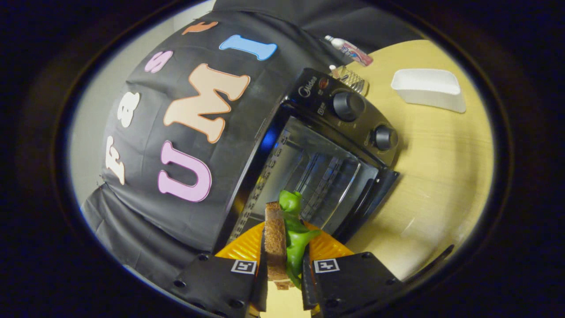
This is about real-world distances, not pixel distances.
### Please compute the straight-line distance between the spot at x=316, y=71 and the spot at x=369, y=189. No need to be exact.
About 177 mm.

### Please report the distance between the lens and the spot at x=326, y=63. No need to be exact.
About 582 mm.

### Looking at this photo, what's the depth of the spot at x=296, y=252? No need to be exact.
About 81 mm.

